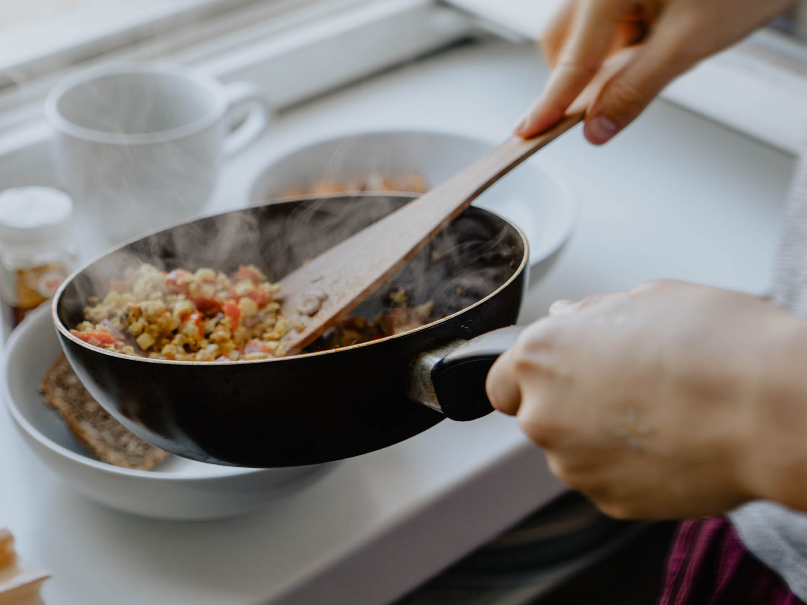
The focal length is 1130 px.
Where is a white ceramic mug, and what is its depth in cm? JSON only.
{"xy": [147, 141], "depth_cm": 61.4}
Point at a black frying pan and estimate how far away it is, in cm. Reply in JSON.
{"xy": [321, 379], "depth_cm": 42.3}
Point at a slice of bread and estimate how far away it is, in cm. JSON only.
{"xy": [96, 423], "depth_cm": 54.0}
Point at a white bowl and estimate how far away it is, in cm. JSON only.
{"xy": [436, 164], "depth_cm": 72.8}
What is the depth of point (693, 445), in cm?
36.4
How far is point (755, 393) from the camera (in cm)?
35.7
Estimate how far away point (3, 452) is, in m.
0.546
